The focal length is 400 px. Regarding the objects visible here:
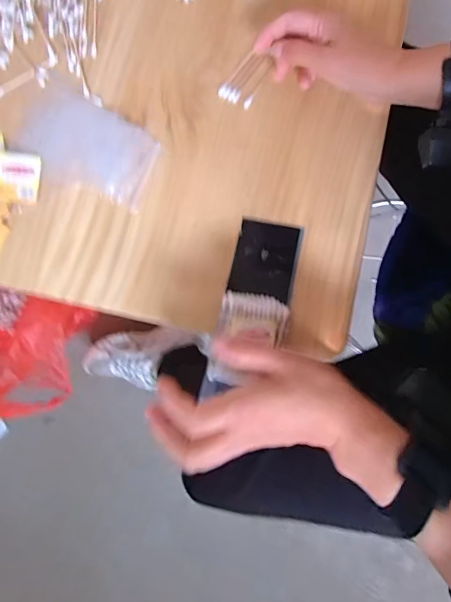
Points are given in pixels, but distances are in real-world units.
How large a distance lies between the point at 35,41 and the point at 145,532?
4.681ft

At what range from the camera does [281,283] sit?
0.377 meters

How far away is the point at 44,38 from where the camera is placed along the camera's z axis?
375 millimetres

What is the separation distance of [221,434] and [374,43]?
0.309m

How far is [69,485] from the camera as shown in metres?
1.551

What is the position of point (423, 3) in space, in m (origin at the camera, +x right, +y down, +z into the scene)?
(0.500, -0.746, 0.807)

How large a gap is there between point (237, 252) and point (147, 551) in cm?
133.3

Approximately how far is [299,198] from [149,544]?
137.1cm

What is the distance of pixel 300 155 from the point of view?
36.4cm

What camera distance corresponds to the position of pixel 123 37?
367 millimetres

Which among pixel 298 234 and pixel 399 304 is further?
pixel 399 304

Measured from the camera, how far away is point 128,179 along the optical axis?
1.237 feet

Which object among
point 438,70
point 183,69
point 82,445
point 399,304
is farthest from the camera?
point 82,445

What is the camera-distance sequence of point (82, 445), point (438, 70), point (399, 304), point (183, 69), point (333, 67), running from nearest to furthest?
point (438, 70), point (333, 67), point (183, 69), point (399, 304), point (82, 445)

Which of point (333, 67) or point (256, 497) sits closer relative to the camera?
point (333, 67)

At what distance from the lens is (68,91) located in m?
0.374

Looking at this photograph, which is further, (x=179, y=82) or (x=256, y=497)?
(x=256, y=497)

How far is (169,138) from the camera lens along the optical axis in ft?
1.215

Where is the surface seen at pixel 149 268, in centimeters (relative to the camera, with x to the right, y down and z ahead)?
(-6.7, -3.6, 38.5)

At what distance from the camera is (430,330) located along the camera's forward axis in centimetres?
44.9

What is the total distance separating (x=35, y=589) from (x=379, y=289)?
4.018 ft

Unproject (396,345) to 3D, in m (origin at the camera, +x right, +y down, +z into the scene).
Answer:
(0.197, 0.044, 0.458)

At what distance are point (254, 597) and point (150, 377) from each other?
734mm
